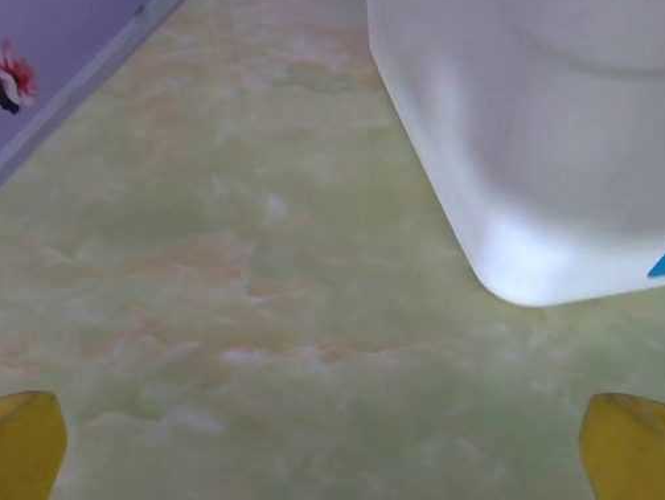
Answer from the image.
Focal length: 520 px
Please give distance of the point at (151, 274) from the point at (136, 442). Use inches. Leave out the unit. Answer: 2.6
closer one? the point at (136, 442) / the point at (320, 277) Answer: point at (136, 442)
Using depth, how far is the point at (201, 162) from the point at (320, 277), in inches? Leave out the unit. Answer: 3.5
Depth reading at the point at (201, 162), in inches? Leave out the unit. Answer: 9.5
how far apart the point at (347, 102) and the point at (226, 266)
Use inches. Leave out the unit. Answer: 4.5
